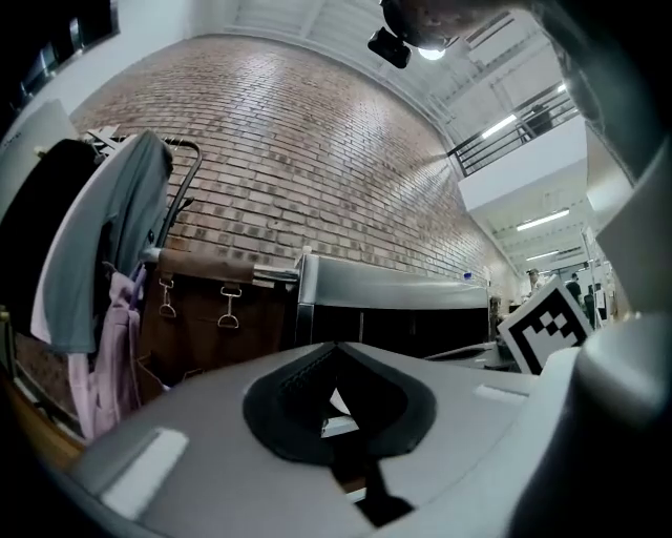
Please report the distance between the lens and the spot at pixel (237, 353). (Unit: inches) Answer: around 8.2 inches
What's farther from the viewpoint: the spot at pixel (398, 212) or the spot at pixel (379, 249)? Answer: the spot at pixel (398, 212)
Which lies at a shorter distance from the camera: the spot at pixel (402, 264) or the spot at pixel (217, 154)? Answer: the spot at pixel (217, 154)
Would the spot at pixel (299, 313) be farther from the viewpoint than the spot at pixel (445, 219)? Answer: nope
